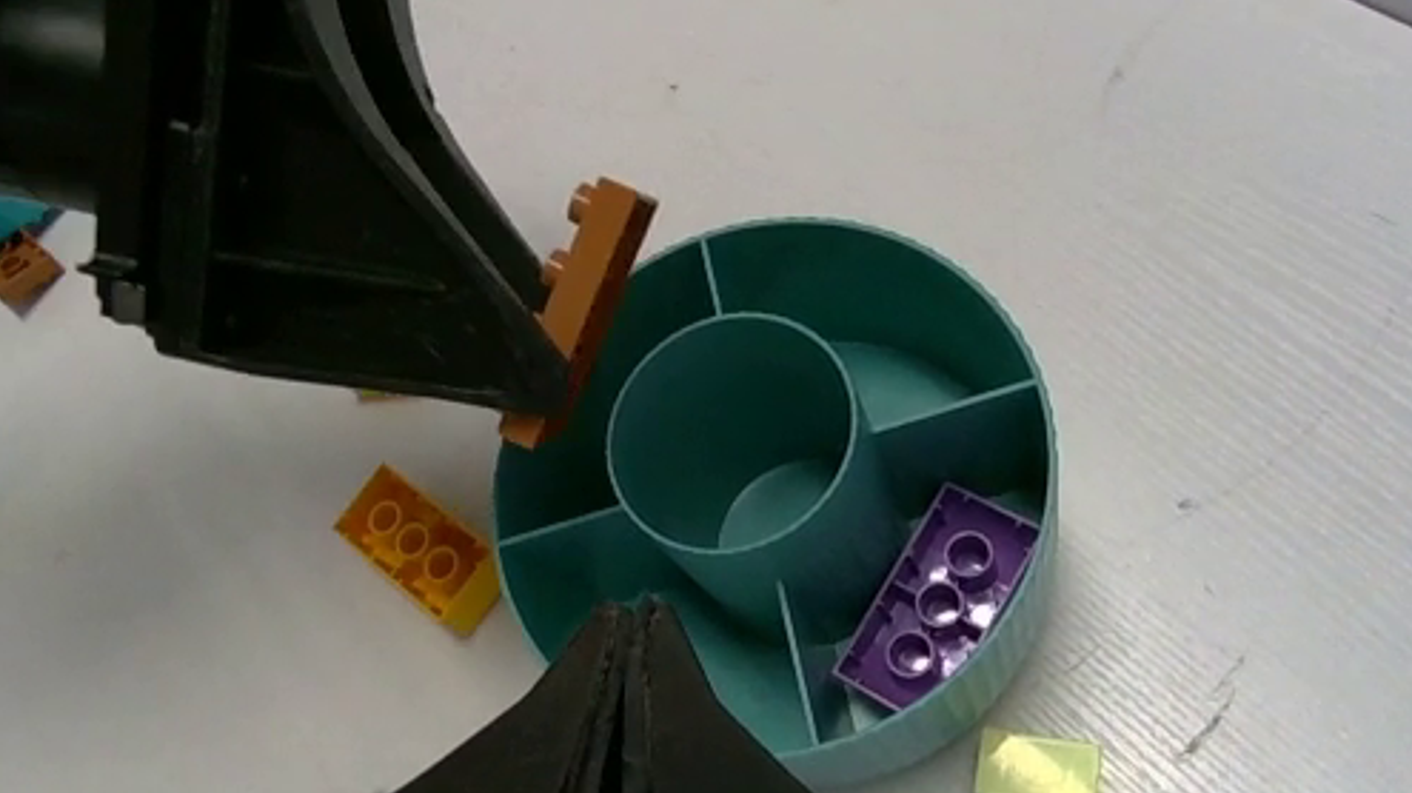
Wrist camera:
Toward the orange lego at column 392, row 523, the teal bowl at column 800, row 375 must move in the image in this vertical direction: down.
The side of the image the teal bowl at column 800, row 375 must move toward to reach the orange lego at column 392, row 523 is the left.
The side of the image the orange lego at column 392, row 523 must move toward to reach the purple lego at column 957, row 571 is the right.
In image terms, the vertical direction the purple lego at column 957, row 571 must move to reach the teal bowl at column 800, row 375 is up.
